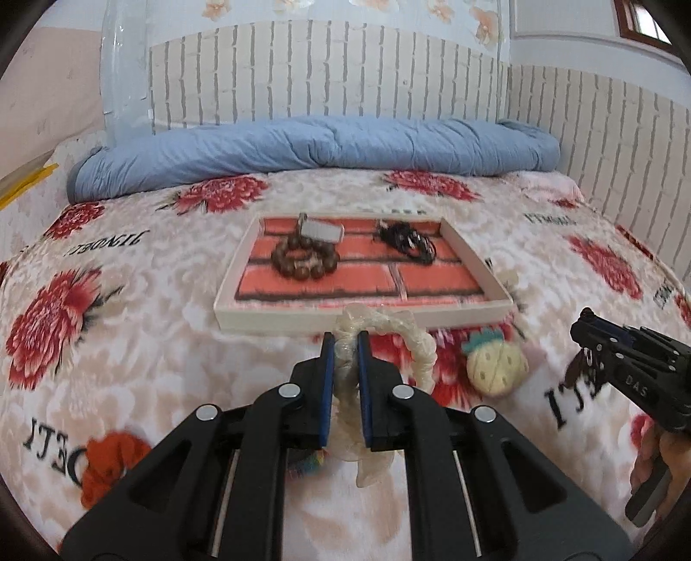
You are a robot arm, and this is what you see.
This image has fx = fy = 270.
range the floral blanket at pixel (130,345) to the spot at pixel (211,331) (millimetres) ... 108
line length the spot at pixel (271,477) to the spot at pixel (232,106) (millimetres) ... 1265
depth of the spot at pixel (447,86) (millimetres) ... 1028
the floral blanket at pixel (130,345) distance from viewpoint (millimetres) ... 221
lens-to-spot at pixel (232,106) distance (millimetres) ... 920
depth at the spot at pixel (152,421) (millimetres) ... 162
